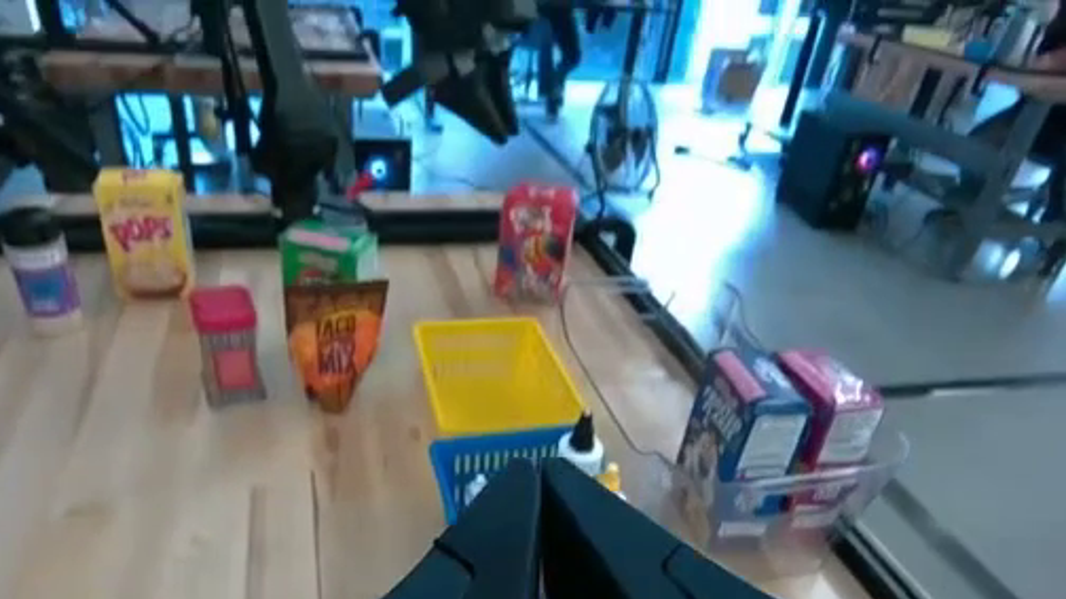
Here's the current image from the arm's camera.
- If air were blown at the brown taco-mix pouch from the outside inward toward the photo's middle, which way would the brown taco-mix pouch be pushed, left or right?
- right
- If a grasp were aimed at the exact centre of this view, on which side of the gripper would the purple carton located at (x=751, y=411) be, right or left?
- right
